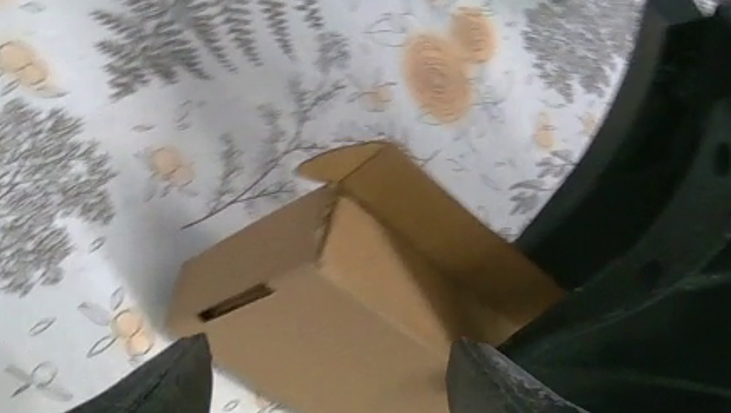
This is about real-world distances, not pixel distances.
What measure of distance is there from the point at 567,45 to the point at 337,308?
29.8 cm

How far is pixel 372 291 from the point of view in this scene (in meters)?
0.194

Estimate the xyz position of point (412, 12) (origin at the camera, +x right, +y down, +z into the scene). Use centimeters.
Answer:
(2.2, -9.4, 36.2)

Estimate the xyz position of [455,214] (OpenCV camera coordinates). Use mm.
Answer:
(25, 3, 202)

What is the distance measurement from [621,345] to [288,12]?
0.200m

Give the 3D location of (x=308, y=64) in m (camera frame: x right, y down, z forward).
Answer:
(-0.025, -0.060, 0.314)

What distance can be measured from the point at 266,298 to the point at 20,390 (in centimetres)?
8.5

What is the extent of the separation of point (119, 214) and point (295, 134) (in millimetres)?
85

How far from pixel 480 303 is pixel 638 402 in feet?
0.172

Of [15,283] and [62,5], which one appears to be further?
[62,5]

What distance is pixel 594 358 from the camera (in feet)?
0.635

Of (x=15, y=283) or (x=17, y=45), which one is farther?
(x=17, y=45)

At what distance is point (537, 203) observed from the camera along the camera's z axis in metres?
0.386

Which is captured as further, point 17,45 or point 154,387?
point 17,45

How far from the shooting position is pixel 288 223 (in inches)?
8.14

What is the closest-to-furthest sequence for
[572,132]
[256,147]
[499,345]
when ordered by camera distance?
1. [499,345]
2. [256,147]
3. [572,132]

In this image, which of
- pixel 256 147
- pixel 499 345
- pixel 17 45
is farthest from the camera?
pixel 256 147

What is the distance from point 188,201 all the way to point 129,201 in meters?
0.022

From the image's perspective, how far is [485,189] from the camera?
1.195 ft

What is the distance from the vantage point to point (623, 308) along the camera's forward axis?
17.3 centimetres

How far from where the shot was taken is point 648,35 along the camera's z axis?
188 millimetres

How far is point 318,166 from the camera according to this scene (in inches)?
7.82

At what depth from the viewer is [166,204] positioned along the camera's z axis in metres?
0.258
